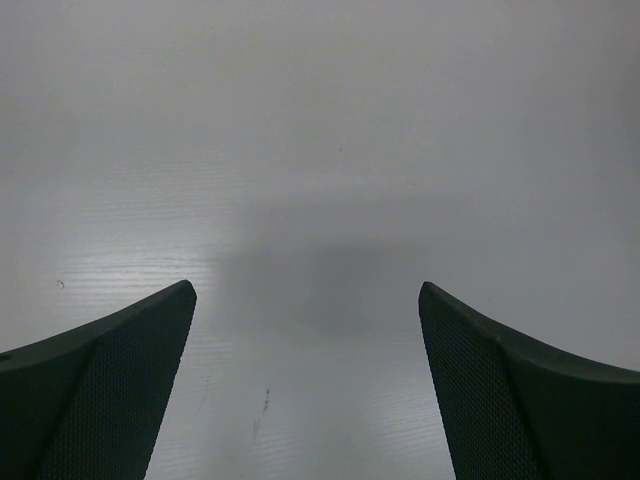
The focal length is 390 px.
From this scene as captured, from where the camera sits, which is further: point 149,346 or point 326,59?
point 326,59

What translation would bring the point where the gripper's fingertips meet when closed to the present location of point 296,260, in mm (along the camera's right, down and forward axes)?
(-15, -2, 203)

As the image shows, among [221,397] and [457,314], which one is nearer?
[457,314]

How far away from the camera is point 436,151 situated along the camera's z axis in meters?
0.379

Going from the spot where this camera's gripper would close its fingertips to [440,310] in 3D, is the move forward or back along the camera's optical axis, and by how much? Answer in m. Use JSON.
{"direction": "back", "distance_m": 0.028}

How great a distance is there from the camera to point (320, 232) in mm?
357

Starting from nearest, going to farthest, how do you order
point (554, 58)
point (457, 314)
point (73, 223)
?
point (457, 314) → point (73, 223) → point (554, 58)

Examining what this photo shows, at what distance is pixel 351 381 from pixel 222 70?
0.992 feet

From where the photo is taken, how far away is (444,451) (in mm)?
374

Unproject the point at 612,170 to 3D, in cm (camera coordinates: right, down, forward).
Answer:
(31.2, -7.8, 41.5)

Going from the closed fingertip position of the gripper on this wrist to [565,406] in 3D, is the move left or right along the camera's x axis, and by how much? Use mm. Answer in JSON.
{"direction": "right", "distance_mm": 43}

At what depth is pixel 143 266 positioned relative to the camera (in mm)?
330

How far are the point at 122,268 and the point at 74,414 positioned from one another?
0.906ft

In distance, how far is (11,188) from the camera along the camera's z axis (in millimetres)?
314

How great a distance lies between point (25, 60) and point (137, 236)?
0.554 feet

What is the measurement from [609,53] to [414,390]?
411 millimetres

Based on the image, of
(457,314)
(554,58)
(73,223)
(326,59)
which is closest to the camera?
(457,314)

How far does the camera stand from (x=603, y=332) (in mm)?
408

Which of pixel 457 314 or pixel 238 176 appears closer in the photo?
pixel 457 314

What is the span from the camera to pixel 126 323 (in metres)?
0.100

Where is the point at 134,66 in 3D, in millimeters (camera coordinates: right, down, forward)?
(-159, -152, 333)

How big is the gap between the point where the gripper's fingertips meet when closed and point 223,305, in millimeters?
210

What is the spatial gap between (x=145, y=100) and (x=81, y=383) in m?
0.313

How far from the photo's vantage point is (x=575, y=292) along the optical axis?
1.322 feet

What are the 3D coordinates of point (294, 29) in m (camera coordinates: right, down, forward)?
(-0.023, -0.197, 0.358)

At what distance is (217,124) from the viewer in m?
0.344

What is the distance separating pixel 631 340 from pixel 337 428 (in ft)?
1.075
